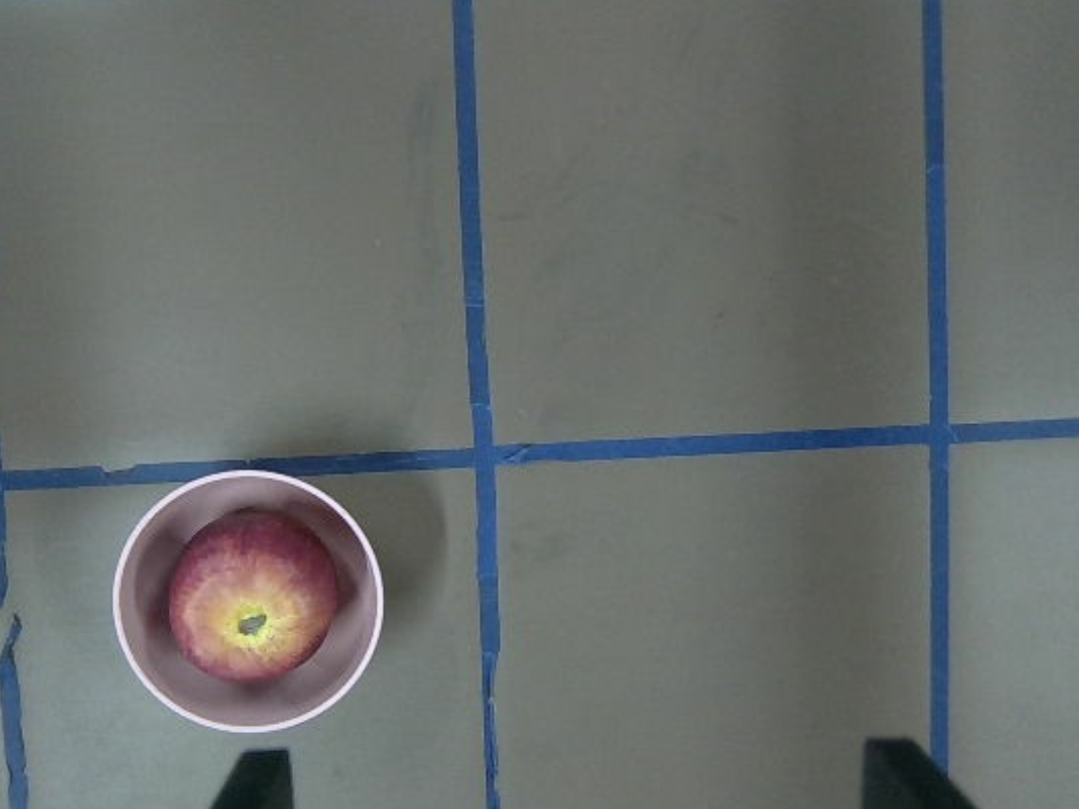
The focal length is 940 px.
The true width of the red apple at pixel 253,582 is 0.074 m.
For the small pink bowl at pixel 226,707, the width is 0.121 m.
